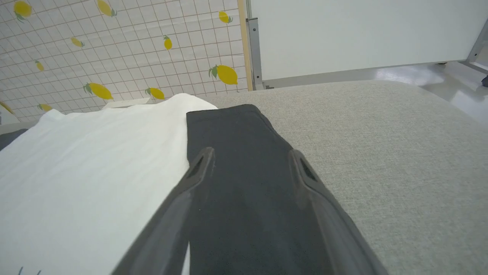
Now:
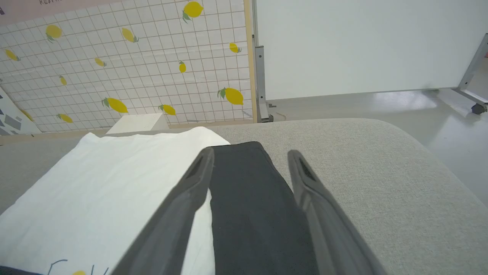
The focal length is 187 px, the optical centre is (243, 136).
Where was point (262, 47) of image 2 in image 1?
[256, 19]
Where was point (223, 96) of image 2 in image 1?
[215, 75]
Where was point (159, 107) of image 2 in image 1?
[146, 90]
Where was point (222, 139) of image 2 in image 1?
[208, 104]
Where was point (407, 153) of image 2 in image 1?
[441, 110]
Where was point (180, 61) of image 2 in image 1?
[165, 36]
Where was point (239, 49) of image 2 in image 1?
[230, 19]
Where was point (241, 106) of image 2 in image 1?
[236, 86]
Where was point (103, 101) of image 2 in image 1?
[84, 86]
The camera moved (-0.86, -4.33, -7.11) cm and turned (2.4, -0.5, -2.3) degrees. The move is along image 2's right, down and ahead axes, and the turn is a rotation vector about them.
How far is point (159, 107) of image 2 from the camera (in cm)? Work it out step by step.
Same point in image 1: (146, 90)
Lens distortion: small
With the camera's turn undone = (146, 90) rotated by (-2.4, 0.5, 2.3) degrees = (151, 95)
Shift in y = 95 - 107 = -12 px
Pixels from centre = 95 - 136 = -41 px
Depth = (focal length · move down - pixels from centre · move ahead) / shift = (187 · (-4.33) - (-41) · (-7.11)) / (-12) = (-809.71 - 291.51) / (-12) = -1101.22 / (-12) = 91.8 cm
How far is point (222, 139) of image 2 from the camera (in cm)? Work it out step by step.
Same point in image 1: (208, 104)
Lens distortion: small
With the camera's turn undone = (208, 104) rotated by (-2.4, 0.5, 2.3) degrees = (211, 111)
Shift in y = 111 - 139 = -28 px
Pixels from centre = 111 - 136 = -25 px
Depth = (focal length · move down - pixels from centre · move ahead) / shift = (187 · (-4.33) - (-25) · (-7.11)) / (-28) = (-809.71 - 177.75) / (-28) = -987.46 / (-28) = 35.3 cm
